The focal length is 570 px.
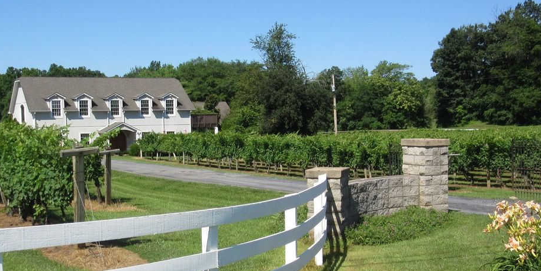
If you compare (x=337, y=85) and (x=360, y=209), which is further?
(x=337, y=85)

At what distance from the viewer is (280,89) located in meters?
47.0

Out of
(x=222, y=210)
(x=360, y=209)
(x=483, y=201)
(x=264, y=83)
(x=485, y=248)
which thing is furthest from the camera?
(x=264, y=83)

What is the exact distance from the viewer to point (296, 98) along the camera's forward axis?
1850 inches

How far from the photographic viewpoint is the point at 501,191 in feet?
61.1

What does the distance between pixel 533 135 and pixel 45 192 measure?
2166cm

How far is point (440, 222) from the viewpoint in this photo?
34.3ft

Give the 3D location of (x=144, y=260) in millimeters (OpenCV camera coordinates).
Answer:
(-1856, 1831, 8440)

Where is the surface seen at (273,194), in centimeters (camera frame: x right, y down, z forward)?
(12, 206, 1970)

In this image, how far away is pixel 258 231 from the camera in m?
10.7

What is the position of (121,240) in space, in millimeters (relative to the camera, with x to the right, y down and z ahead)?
(-2517, 1777, 9740)

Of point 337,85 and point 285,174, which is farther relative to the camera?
point 337,85

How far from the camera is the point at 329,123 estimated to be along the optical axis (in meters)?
52.1

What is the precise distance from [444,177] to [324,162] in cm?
1509

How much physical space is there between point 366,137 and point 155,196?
10038 millimetres

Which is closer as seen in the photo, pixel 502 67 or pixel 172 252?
pixel 172 252

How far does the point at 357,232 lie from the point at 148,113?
45.4 m

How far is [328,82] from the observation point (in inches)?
2202

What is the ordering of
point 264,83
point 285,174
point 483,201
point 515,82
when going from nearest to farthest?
point 483,201 → point 285,174 → point 264,83 → point 515,82

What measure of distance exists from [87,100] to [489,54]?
165 ft

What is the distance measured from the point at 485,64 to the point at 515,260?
7494 cm

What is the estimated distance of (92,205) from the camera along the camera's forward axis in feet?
52.2

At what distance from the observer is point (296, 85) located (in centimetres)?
4705
